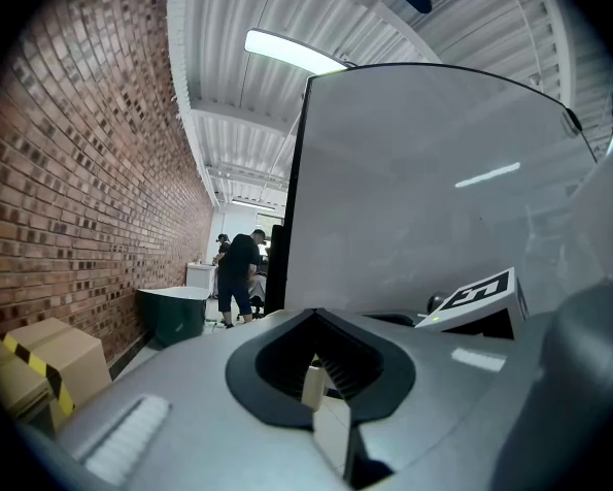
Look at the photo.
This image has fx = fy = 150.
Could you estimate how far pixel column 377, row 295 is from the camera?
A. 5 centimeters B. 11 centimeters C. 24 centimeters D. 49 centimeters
C

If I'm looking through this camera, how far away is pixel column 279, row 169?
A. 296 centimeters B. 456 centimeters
A

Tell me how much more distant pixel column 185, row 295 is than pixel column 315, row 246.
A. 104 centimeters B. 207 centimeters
A

